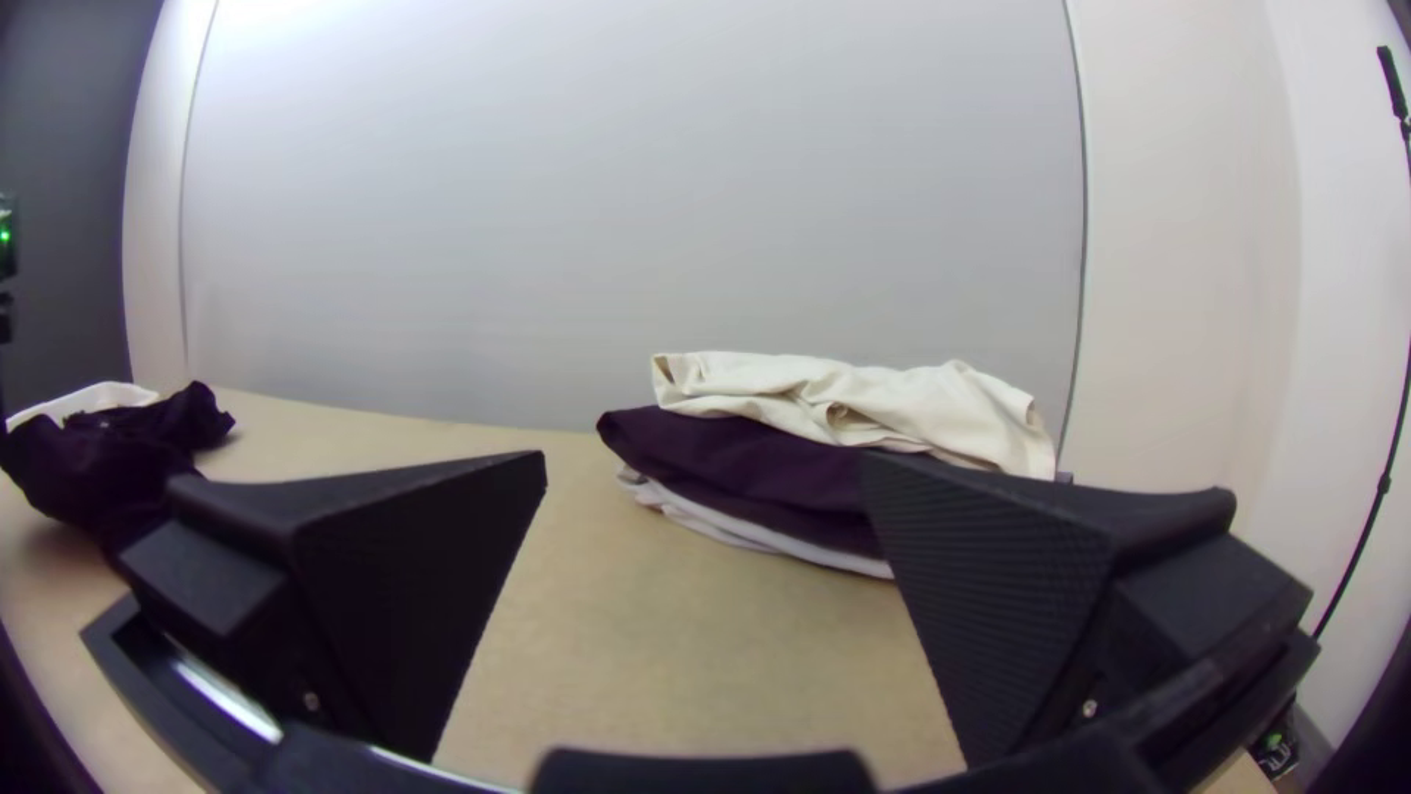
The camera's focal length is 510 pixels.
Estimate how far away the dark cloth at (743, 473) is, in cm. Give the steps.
Real size ≈ 7.0 cm
Endpoints: (732, 516), (757, 422)
Size in the image = √((757 - 732)² + (516 - 422)²) = 97 px
Depth = focal length × real size / size in the image = 510 × 7.0 / 97 = 36.8 cm
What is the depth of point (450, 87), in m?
0.625
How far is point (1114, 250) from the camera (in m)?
0.586
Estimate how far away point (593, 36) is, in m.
0.611
